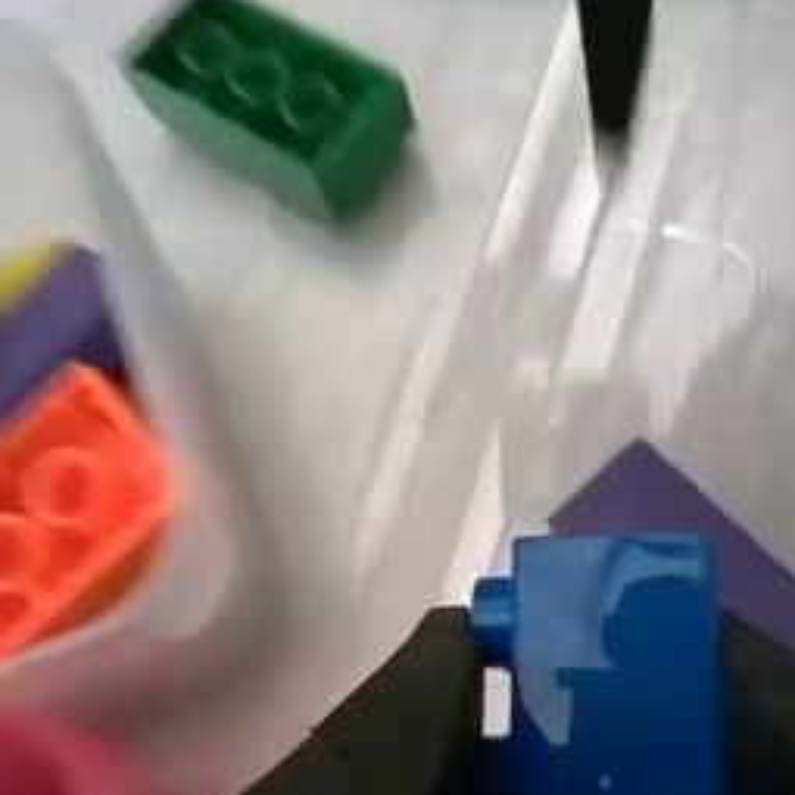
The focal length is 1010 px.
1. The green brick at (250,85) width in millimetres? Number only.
37
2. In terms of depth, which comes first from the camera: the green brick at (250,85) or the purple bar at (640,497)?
purple bar
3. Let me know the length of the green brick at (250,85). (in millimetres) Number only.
68
